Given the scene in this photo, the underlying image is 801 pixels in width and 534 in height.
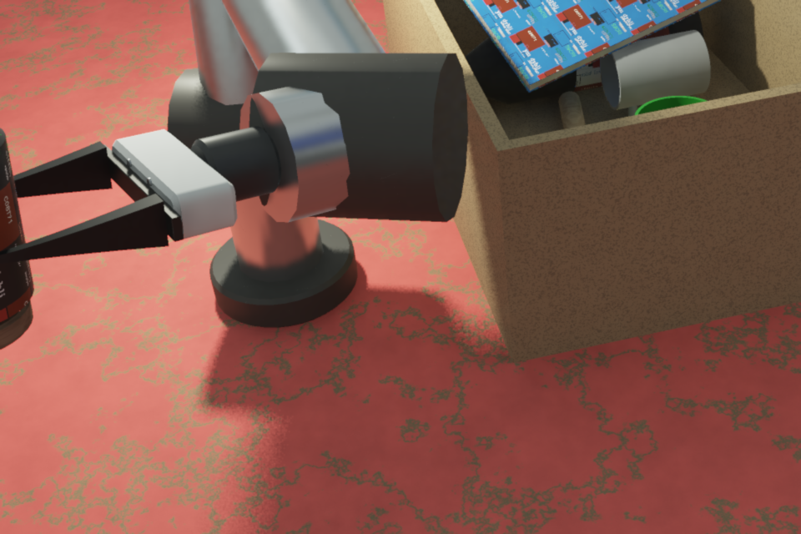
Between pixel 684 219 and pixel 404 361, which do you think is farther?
pixel 404 361

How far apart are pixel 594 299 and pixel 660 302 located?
0.06 m

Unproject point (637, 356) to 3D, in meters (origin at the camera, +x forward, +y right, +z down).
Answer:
(1.021, 0.208, 0.079)

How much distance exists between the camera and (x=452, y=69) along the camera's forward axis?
74.7 centimetres

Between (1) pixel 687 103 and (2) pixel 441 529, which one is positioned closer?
(2) pixel 441 529

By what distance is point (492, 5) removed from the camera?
1.28 m

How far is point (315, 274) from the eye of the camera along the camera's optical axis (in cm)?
111.3

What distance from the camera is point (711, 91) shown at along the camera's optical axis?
1.37m

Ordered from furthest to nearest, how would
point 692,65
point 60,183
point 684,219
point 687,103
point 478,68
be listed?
point 478,68 → point 692,65 → point 687,103 → point 684,219 → point 60,183

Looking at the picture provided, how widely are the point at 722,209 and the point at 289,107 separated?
0.43 metres

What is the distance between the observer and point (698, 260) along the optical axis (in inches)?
39.52

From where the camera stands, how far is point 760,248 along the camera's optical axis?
1009 millimetres

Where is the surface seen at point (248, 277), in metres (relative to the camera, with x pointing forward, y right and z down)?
(1.121, -0.147, 0.010)

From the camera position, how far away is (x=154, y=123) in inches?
57.84

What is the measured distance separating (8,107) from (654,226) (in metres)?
0.95

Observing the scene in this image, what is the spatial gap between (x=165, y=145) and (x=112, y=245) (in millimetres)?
99

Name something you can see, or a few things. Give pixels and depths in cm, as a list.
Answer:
- mug (656, 70): 126.6 cm

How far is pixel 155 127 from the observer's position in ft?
4.79
